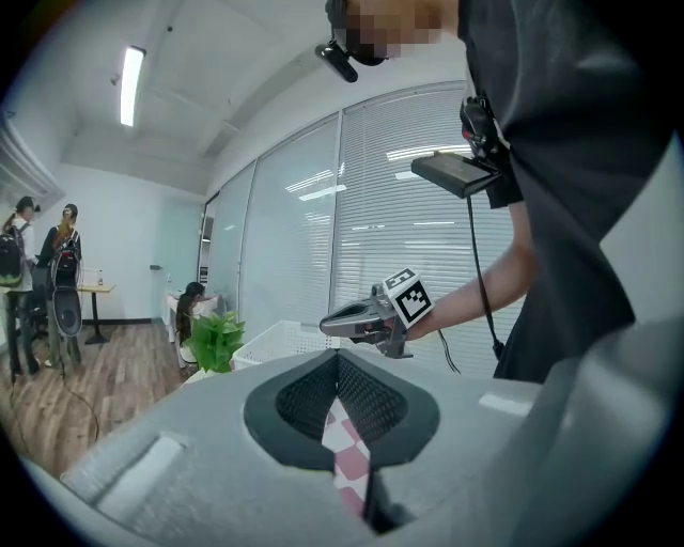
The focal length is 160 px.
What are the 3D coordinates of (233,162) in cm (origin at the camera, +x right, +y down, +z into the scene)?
(-167.9, -170.1, 198.3)

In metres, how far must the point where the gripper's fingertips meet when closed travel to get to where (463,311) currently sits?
0.23

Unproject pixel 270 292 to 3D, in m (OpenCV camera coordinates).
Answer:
(-0.573, 0.175, 1.264)

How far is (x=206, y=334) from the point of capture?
0.36m

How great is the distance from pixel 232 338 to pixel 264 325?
3.372 ft

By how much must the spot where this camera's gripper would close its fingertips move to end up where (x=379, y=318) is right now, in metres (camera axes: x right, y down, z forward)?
(0.055, 0.023, 0.139)

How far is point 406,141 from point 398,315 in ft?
3.27

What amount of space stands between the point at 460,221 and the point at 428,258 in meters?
0.23

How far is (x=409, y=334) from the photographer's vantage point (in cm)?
26.4

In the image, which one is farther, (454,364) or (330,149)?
(330,149)

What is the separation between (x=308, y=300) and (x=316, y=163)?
3.286 feet

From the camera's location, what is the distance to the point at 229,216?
6.030ft

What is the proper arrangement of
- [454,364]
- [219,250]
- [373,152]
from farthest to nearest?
[219,250] > [373,152] > [454,364]

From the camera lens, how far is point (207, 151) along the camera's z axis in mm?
2415

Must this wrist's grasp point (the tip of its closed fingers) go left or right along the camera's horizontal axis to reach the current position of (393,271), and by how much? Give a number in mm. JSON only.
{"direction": "right", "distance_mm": 253}

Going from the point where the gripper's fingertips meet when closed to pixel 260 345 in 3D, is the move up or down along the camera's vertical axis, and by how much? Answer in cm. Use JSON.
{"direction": "down", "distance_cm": 19.4}

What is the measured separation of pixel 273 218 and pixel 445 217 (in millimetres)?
1264

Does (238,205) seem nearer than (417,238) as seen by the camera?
No

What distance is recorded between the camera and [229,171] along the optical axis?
6.674ft

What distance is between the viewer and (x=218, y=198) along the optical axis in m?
2.22

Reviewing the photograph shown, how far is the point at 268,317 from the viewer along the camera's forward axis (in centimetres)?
127.3

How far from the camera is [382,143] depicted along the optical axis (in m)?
0.82

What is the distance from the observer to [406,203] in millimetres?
746

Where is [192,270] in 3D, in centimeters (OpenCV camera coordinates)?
(-303.0, -0.4, 264.2)

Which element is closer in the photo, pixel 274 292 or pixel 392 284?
pixel 392 284

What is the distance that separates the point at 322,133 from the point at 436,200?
1076 mm

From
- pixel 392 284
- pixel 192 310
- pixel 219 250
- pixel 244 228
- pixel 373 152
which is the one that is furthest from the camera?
pixel 219 250
